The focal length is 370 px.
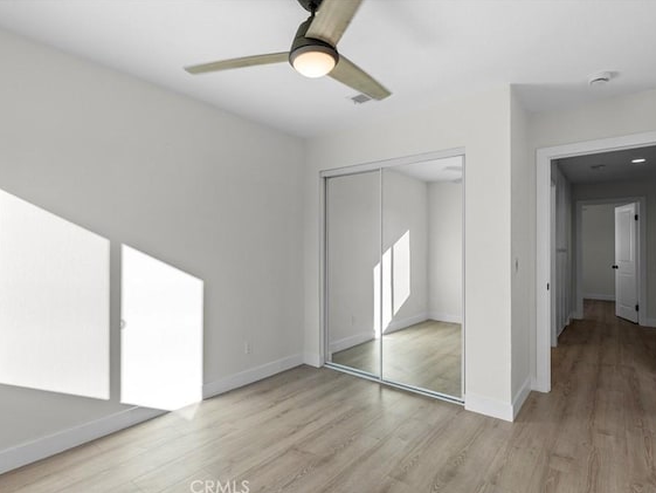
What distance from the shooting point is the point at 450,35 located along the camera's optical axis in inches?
88.7

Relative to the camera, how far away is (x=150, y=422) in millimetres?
2789

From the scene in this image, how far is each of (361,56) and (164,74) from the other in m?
1.46

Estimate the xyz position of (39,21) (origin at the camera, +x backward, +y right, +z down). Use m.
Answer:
(-2.08, -1.66, -1.29)

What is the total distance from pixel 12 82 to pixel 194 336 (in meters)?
2.14

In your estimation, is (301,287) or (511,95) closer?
(511,95)

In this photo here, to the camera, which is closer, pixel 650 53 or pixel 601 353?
pixel 650 53

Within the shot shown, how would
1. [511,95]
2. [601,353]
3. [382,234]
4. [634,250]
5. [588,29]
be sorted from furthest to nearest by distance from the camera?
[634,250]
[601,353]
[382,234]
[511,95]
[588,29]

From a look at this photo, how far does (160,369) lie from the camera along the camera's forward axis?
2.90 metres

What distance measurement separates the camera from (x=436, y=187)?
11.3 ft

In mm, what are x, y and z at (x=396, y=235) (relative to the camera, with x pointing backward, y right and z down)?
(-3690, 678, -103)

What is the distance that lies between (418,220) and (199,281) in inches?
82.5

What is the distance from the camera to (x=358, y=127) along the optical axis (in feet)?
12.7

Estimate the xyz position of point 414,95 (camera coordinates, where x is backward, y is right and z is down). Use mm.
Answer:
(-3124, 719, -1259)

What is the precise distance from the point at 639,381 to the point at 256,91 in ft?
14.9

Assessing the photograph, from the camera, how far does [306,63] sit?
5.56 ft

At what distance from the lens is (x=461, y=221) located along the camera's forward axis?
3.29 metres

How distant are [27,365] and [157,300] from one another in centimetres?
89

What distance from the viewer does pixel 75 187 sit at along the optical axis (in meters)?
2.42

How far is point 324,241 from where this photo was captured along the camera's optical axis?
4.17 m

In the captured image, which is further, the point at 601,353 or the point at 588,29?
the point at 601,353

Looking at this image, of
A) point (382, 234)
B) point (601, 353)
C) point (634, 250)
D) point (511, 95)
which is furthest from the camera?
point (634, 250)

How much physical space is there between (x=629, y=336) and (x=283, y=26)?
637cm
